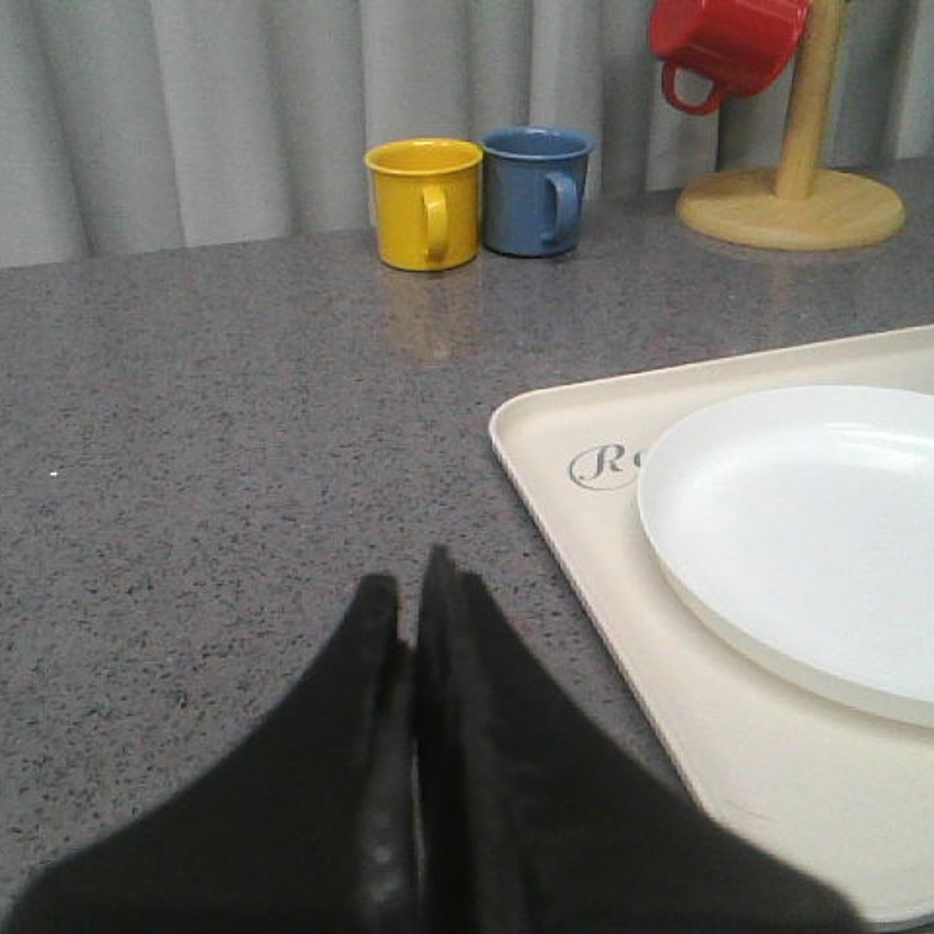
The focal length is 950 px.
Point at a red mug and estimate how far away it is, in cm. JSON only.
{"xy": [738, 43], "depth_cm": 57.4}
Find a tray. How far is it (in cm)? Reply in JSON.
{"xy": [919, 818], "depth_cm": 25.9}
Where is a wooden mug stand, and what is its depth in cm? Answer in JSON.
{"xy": [798, 205], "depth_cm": 65.9}
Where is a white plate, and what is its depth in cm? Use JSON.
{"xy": [849, 530], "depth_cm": 36.4}
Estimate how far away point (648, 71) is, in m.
0.707
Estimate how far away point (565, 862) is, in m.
0.061
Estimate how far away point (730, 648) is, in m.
0.316
